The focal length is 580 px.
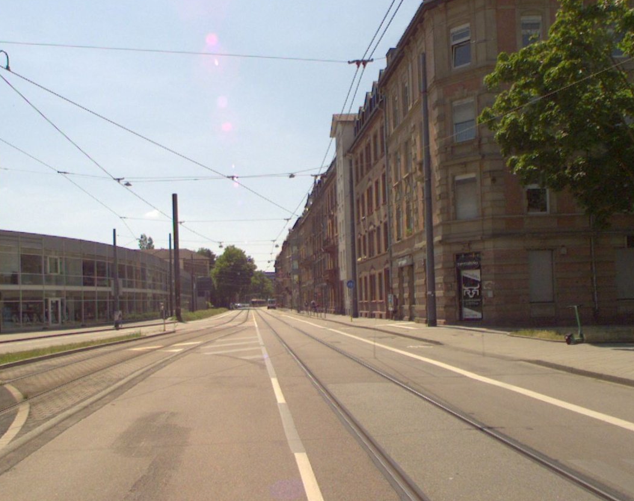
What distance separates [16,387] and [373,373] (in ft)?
23.5

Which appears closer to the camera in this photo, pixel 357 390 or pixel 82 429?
pixel 82 429

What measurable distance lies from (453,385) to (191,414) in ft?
16.0

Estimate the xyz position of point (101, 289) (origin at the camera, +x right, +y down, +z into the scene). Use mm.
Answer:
(-18966, 3390, 49273)

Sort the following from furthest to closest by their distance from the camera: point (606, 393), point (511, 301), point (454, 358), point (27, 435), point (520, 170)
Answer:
1. point (511, 301)
2. point (520, 170)
3. point (454, 358)
4. point (606, 393)
5. point (27, 435)

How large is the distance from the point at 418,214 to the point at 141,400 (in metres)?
25.4

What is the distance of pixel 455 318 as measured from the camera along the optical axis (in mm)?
28199

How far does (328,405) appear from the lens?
8637mm

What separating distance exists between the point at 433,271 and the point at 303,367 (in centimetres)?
1771

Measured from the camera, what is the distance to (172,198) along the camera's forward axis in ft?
191

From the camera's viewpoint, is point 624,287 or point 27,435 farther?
point 624,287

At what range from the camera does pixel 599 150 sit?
68.7ft

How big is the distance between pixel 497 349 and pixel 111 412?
484 inches

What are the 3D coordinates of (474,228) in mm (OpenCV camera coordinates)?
(7045, -940, 27811)

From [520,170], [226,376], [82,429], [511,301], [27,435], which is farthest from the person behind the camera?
[511,301]

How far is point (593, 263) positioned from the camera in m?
27.9

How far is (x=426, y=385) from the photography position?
1046 centimetres

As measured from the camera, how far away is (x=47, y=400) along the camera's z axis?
892 cm

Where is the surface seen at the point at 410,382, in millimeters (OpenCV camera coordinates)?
(1688, 2423, 10923)

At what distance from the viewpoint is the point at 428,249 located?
92.7 feet

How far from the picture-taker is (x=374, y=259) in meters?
44.2

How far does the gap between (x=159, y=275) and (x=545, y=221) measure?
48.6 m

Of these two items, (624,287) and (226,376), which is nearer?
(226,376)
